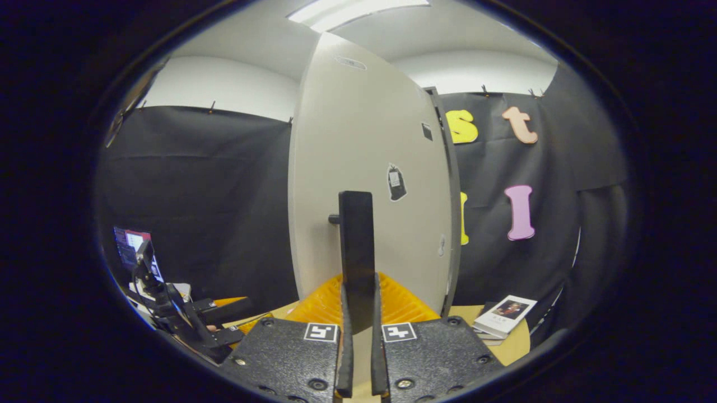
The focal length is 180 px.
Operator: Where along the depth axis is point (x=363, y=271), counting from the camera in inches? A rough figure will do.
Robot: 5
Operator: Depth estimate for point (x=418, y=149), please. Give it in inches. A rough figure will do.
Robot: 11
Operator: I'm trying to tell which is farther from the camera, point (x=320, y=112) or point (x=411, y=233).
Robot: point (x=411, y=233)
Operator: From this vantage point, how far off is point (x=490, y=286) in inches? A rough figure will do.
Robot: 25
Operator: Pick the nearer of point (x=488, y=141) and point (x=350, y=116).
Robot: point (x=350, y=116)
Operator: distance point (x=490, y=286) and point (x=411, y=233)
Give it in inches. A rough figure will do.
Robot: 32
Operator: what's the real distance point (x=488, y=141) to point (x=350, y=116)
Give it in inches. A rough figure will do.
Robot: 35
